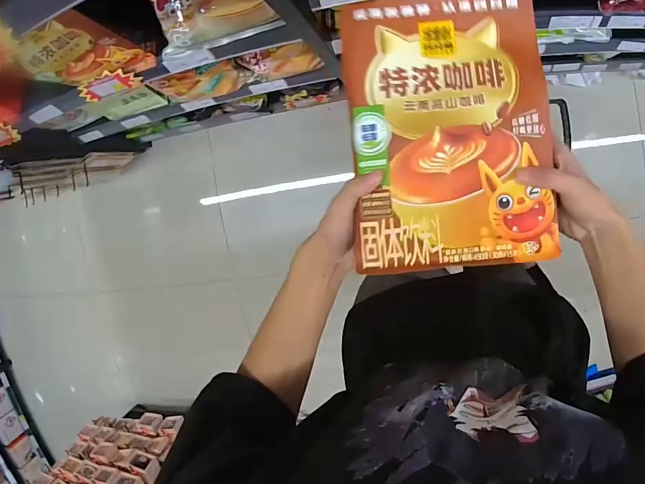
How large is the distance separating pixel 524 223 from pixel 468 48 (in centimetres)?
17.9

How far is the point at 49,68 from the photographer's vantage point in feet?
1.805

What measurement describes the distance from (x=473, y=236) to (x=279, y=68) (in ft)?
2.189

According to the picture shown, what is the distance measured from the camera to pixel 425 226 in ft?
1.278

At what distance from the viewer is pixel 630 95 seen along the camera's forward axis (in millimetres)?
1119

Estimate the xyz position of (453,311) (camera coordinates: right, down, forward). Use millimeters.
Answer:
(168, 94, 534)

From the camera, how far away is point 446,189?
0.376 m

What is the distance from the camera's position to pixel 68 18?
0.455 m

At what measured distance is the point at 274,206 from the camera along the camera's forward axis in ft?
4.633

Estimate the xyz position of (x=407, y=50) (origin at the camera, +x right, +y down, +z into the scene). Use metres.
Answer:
(0.078, -0.187, 0.379)

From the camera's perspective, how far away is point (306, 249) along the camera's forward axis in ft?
1.479

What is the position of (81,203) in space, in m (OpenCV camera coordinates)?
(-1.113, -0.139, 1.709)

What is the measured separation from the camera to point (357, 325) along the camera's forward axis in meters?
0.638

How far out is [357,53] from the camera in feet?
1.273
